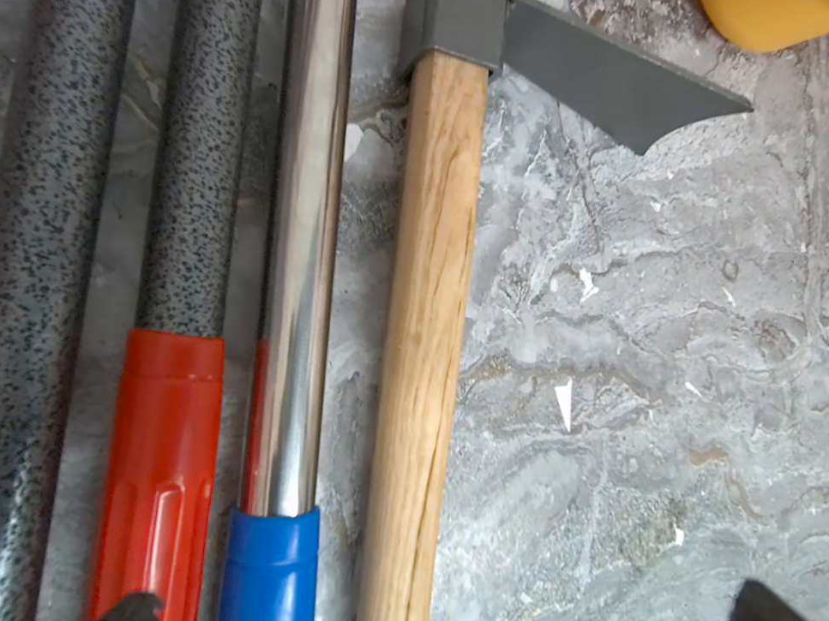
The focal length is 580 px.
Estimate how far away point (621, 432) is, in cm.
25.4
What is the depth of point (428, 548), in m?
0.182
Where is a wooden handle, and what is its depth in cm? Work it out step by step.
Location: (449, 84)
Opposite edges: (378, 417), (452, 425)
Span in pixels = sqrt((452 - 378)^2 + (425 - 417)^2) = 74 px
Real span ≈ 2.4 cm
Distance from the camera = focal length * real span / span in pixels = 580 * 2.4 / 74 = 18.8 cm
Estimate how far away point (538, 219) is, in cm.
23.9
